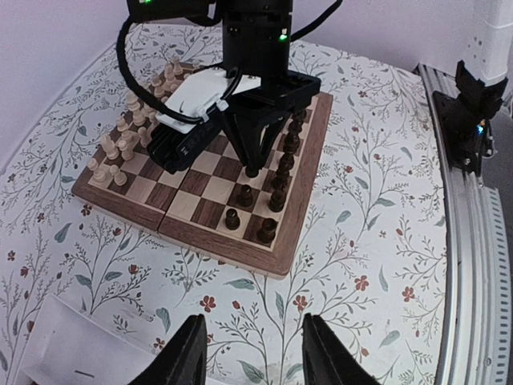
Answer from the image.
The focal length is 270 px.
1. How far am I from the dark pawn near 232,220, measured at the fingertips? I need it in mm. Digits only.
179
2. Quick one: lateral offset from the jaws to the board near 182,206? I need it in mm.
left: 79
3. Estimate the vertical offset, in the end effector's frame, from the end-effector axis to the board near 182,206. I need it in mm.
down: 56
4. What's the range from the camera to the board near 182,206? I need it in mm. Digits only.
291
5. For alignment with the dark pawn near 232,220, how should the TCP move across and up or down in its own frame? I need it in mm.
left: 22, down: 58
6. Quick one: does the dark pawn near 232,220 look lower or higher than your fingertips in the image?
higher
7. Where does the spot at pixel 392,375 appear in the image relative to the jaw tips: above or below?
below
